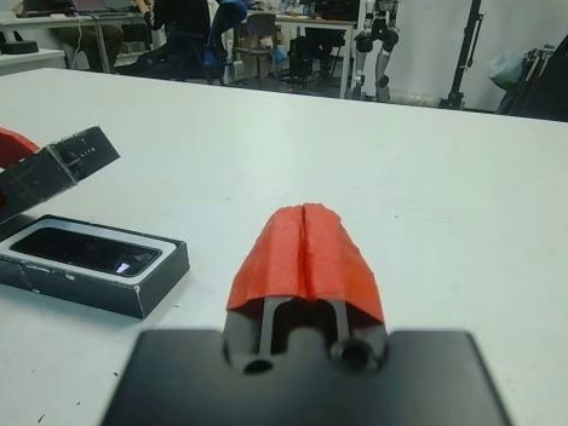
How much distance separates the camera from point column 206, row 311 in cm? Answer: 20.1
How much distance separates the camera from point column 150, row 84 in cm? Answer: 71.4
How much distance separates the camera from point column 401, row 180 in cm? Answer: 36.1
How much distance separates the camera from point column 465, row 212 in cm? Answer: 30.8
How much distance separates the camera from point column 265, row 153 in cm? Answer: 41.9
